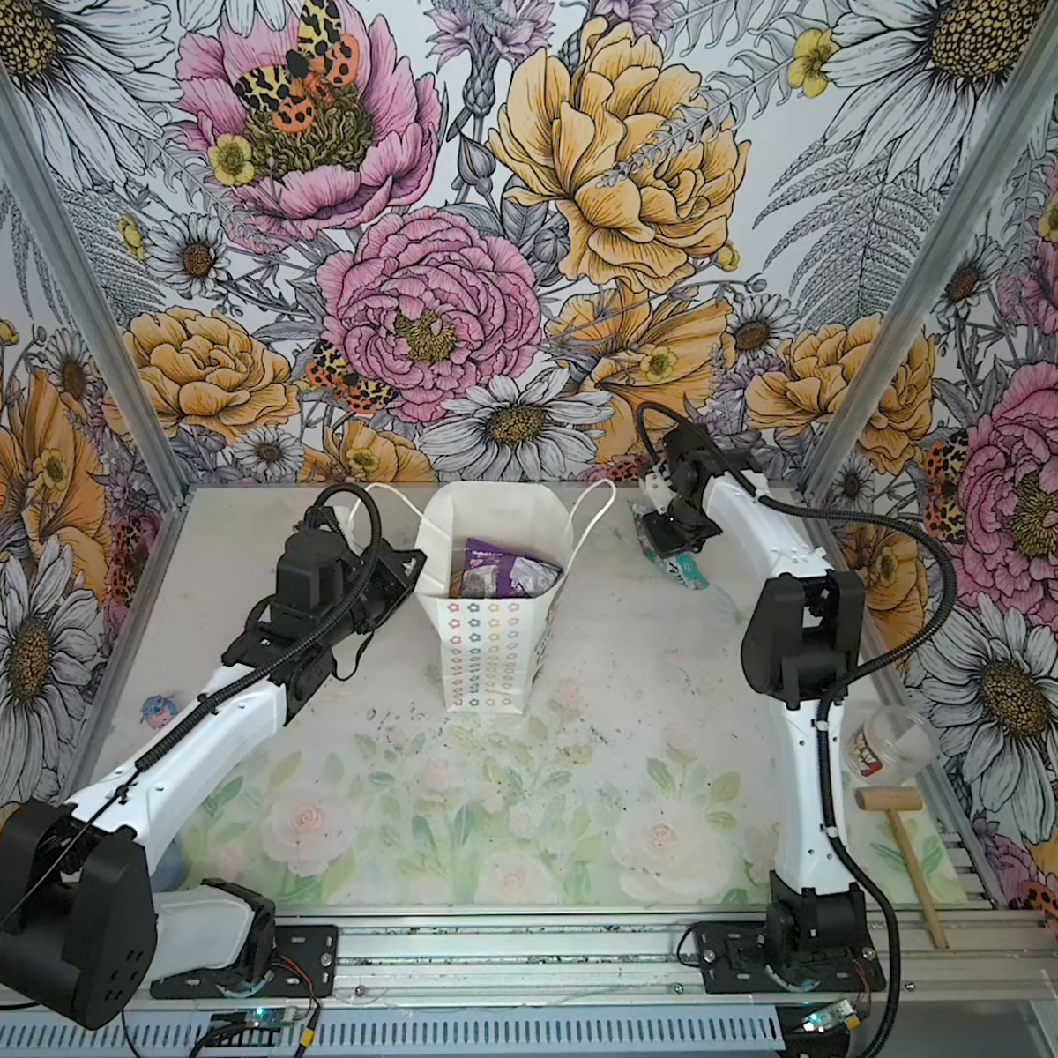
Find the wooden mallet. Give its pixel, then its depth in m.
(917, 875), 0.811 m
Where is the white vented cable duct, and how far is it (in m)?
(649, 1032), 0.719 m
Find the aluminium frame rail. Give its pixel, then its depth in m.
(529, 956), 0.771 m
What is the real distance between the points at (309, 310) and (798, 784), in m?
0.886
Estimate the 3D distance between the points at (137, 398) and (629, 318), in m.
0.796
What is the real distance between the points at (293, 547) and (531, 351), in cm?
59.5
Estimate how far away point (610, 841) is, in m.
0.843
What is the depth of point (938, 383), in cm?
95.6
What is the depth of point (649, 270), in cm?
96.4
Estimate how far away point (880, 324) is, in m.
1.024
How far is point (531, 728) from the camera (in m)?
0.942
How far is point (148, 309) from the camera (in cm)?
100.3
